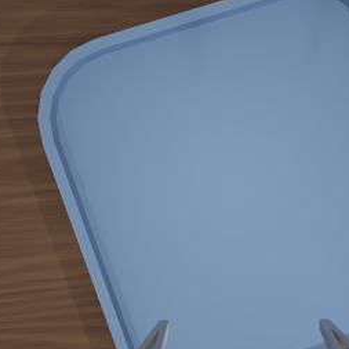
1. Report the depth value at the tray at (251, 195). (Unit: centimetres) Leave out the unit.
27.8
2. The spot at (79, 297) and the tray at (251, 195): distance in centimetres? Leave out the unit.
14.9
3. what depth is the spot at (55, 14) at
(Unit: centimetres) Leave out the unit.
28.1
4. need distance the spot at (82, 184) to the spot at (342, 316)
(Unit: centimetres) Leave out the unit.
22.2
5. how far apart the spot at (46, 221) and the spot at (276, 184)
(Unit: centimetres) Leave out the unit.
17.1
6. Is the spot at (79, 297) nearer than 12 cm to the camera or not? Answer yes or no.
no
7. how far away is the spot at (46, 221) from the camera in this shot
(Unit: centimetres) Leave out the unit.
28.9
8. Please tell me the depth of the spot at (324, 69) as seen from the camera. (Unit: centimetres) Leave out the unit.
27.0
